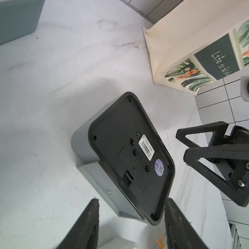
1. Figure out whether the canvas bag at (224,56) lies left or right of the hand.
Right
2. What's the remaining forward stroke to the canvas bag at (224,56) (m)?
0.264 meters
